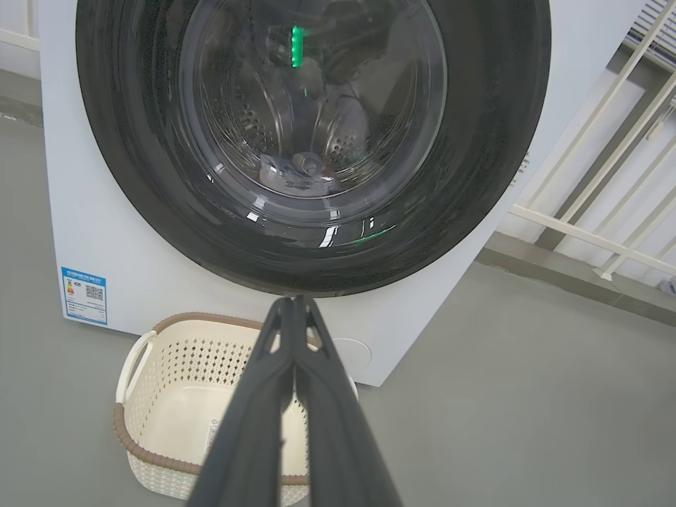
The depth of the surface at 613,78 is 117 centimetres.
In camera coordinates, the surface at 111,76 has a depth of 32 centimetres.
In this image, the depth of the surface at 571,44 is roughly 36 centimetres.
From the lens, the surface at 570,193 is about 142 centimetres away.
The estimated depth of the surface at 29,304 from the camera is 54 centimetres.
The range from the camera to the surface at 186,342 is 50 centimetres.
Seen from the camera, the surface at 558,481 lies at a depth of 67 centimetres.
